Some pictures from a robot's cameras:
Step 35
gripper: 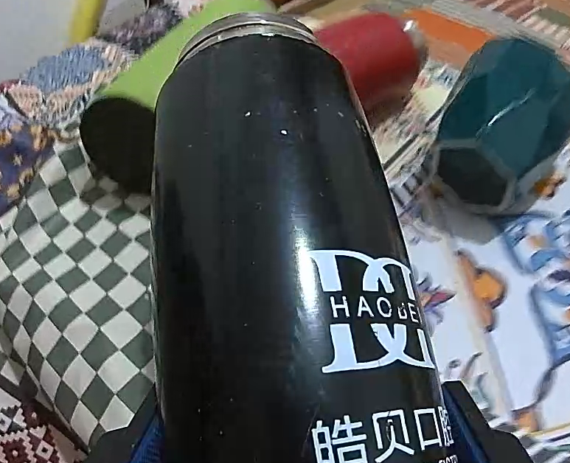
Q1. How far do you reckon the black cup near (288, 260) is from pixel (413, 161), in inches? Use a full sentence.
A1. The direct distance between the black cup near (288, 260) and pixel (413, 161) works out to 7.5 inches.

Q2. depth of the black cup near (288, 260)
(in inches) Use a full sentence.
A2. From the viewpoint of this photo, the black cup near (288, 260) is 3.3 inches away.

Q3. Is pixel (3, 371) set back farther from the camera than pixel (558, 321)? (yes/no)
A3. Yes.

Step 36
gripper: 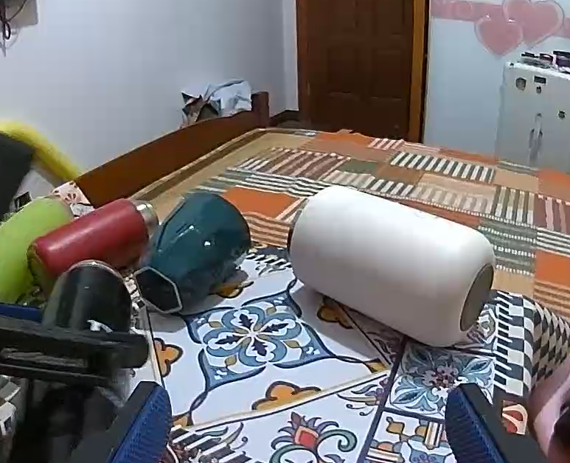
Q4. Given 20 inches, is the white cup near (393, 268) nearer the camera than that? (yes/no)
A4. Yes.

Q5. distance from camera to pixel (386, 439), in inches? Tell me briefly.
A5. The camera sees pixel (386, 439) at a depth of 9.1 inches.

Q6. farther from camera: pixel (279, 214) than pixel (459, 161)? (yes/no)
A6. No.

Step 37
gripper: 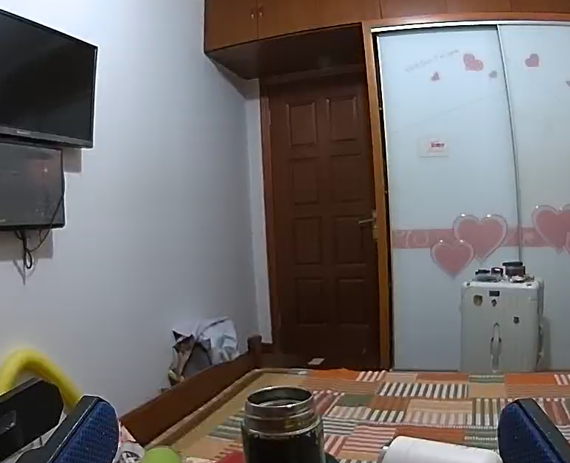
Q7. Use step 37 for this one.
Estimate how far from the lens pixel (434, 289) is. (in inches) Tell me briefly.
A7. The range from the camera to pixel (434, 289) is 90.5 inches.

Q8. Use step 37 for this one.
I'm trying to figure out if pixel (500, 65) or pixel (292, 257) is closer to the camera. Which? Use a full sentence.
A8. Of pixel (500, 65) and pixel (292, 257), the lower depth value goes to pixel (500, 65).

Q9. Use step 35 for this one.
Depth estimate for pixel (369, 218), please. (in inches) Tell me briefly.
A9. The camera is separated from pixel (369, 218) by 3.7 inches.

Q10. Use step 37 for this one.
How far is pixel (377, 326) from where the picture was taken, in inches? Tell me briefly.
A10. The picture puts pixel (377, 326) at a depth of 116.9 inches.

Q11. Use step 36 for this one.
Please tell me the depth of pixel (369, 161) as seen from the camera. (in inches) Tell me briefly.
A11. Pixel (369, 161) has a depth from the camera of 48.4 inches.

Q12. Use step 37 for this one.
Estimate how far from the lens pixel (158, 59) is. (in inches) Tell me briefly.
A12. Pixel (158, 59) has a depth from the camera of 88.9 inches.

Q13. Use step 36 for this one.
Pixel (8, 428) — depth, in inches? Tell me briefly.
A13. The z-distance from the camera to pixel (8, 428) is 9.2 inches.

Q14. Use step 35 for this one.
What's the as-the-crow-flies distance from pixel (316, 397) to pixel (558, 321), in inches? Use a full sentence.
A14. The real-world distance between pixel (316, 397) and pixel (558, 321) is approximately 6.2 inches.

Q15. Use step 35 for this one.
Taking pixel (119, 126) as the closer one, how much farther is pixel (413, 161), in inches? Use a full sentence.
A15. The additional distance from the camera to pixel (413, 161), beyond pixel (119, 126), is 1.4 inches.

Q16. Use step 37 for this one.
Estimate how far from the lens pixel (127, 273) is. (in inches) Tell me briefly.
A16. From the lens, pixel (127, 273) is about 78.1 inches away.

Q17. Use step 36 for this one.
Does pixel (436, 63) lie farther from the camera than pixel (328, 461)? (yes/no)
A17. Yes.

